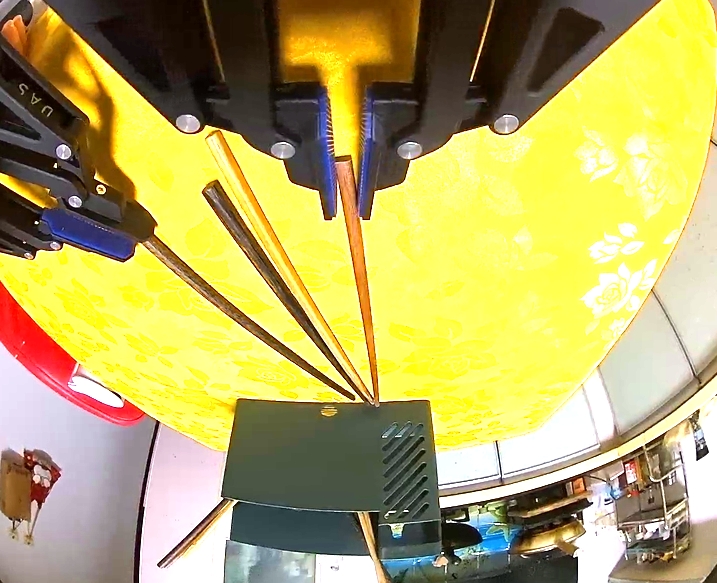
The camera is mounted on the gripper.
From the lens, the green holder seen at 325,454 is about 26.3 cm away.
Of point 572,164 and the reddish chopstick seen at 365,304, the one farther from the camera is the reddish chopstick seen at 365,304.
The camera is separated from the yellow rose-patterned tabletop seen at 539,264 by 15.8 cm.
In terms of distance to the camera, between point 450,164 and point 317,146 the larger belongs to point 450,164.
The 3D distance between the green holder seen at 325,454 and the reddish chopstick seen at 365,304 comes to 17.1 cm.
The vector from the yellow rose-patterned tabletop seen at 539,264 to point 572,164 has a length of 6.6 cm.
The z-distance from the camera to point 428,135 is 7.3 cm.
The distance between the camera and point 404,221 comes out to 13.9 cm.
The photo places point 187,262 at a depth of 15.6 cm.
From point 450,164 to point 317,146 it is 6.3 cm.
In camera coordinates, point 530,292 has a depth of 17.6 cm.
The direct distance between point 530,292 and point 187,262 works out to 21.0 cm.
